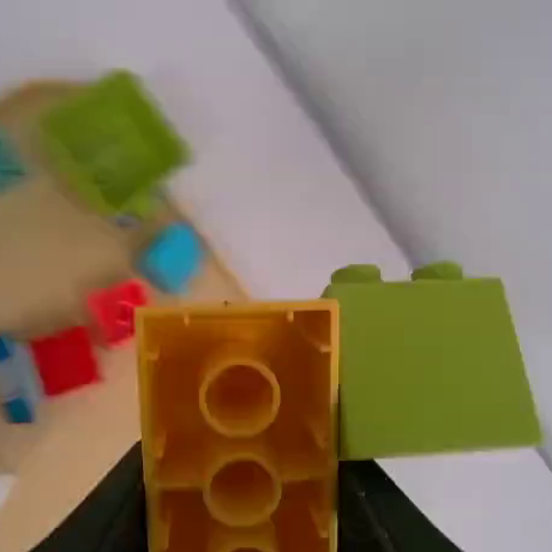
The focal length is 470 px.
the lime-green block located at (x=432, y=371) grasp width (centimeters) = 3.2
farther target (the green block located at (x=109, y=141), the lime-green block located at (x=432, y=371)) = green block
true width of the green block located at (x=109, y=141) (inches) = 2.5
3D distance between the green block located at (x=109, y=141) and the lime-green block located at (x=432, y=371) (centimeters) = 23.7
